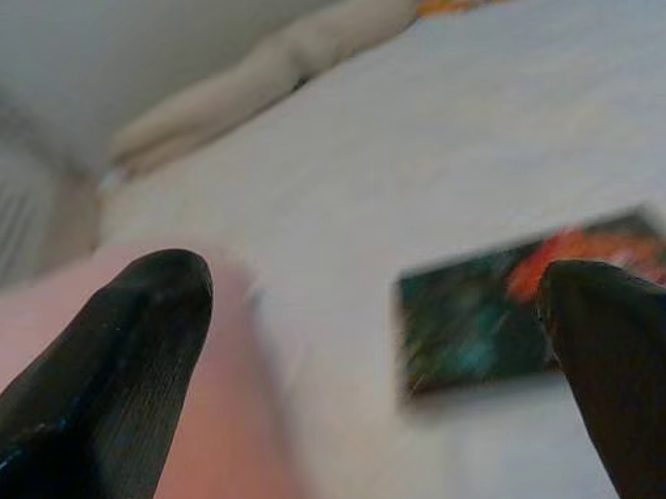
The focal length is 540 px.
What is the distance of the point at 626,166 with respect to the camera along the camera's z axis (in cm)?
48.4

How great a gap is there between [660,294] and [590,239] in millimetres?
375

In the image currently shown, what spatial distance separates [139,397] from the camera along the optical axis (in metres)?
0.072

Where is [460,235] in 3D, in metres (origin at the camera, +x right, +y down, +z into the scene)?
(0.121, -0.014, 0.503)

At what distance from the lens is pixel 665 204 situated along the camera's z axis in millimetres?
423

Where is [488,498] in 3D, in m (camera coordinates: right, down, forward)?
(0.088, 0.140, 0.306)

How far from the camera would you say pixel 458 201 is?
557 millimetres

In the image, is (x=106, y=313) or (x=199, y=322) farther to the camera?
(x=199, y=322)

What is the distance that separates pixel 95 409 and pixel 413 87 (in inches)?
36.57

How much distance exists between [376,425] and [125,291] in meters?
0.309

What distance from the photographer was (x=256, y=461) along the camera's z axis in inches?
10.41

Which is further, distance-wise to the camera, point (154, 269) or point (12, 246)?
point (12, 246)

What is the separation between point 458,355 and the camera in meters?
0.370

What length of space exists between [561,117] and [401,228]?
0.240 metres

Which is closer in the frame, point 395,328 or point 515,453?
point 515,453

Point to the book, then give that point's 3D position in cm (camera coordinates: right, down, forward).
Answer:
(470, 320), at (10.0, 5.1, 39.1)

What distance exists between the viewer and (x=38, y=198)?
98.8cm

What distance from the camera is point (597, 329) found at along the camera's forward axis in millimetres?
85
